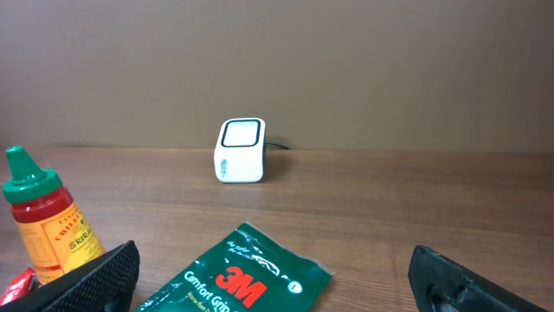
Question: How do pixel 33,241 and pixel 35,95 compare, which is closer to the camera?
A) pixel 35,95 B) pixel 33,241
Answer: B) pixel 33,241

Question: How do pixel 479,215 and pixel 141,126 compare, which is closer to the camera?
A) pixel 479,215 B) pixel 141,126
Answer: A) pixel 479,215

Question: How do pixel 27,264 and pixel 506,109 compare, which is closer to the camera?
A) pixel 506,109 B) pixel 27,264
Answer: B) pixel 27,264

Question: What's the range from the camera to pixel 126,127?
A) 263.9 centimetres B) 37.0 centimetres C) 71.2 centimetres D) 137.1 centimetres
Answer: C) 71.2 centimetres

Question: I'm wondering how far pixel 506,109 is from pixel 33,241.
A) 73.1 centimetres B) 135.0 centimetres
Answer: A) 73.1 centimetres

